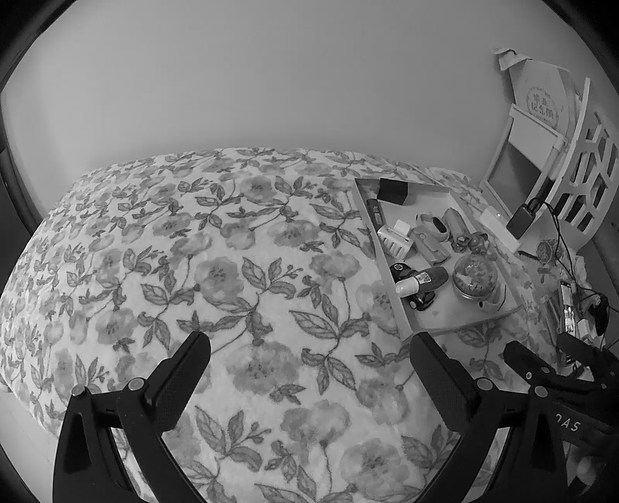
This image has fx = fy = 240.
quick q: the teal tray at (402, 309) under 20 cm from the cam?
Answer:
no
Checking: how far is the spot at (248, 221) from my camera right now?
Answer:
around 35.6 cm
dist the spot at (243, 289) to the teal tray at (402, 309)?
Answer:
around 18.6 cm
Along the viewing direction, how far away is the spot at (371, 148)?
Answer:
around 52.9 cm
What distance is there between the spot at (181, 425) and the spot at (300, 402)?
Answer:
around 12.7 cm
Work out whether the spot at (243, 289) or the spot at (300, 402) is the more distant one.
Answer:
the spot at (243, 289)
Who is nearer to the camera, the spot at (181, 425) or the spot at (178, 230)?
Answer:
the spot at (181, 425)
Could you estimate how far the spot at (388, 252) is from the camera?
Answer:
around 32.3 cm
